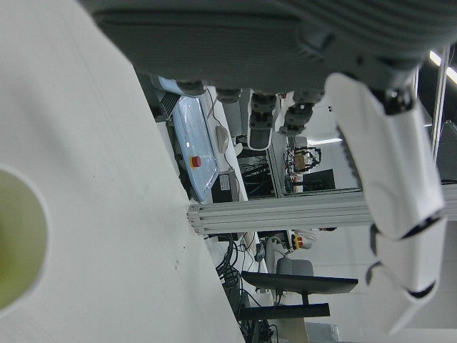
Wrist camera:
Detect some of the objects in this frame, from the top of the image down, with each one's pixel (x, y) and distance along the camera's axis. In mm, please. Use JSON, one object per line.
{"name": "white computer mouse", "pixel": [223, 136], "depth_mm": 1243}
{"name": "red emergency stop button", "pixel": [196, 161], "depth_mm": 853}
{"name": "black box", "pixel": [225, 189], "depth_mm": 1086}
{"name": "black monitor", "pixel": [299, 284], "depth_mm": 990}

